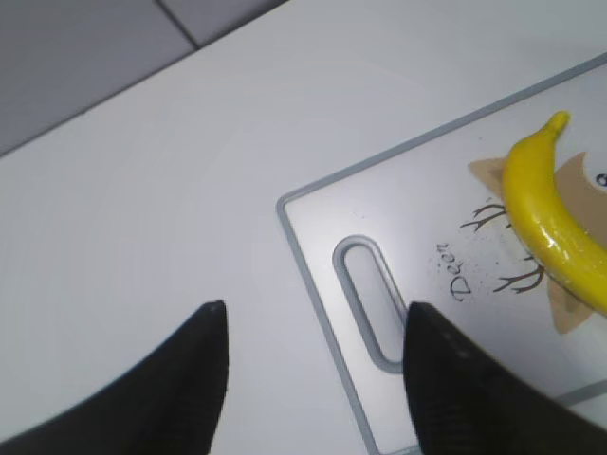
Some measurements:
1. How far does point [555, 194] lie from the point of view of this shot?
I'd estimate 32.3cm.
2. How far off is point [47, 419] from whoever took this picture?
41.2cm.
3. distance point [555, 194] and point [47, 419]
About 45.2cm.
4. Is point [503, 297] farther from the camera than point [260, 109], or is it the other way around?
The more distant is point [260, 109].
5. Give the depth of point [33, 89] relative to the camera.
42.3cm, roughly.
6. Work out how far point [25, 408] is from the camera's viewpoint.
Close to 41.8cm.
